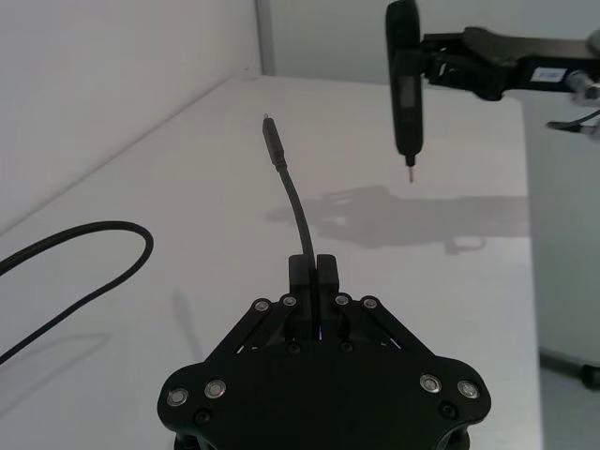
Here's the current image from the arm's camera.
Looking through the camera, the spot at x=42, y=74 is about 411 mm away.
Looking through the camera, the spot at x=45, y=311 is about 304 mm away.
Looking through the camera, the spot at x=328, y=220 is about 368 mm away.
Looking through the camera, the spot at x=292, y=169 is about 446 mm away.
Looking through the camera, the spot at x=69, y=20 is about 430 mm away.
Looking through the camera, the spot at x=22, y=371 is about 263 mm away.
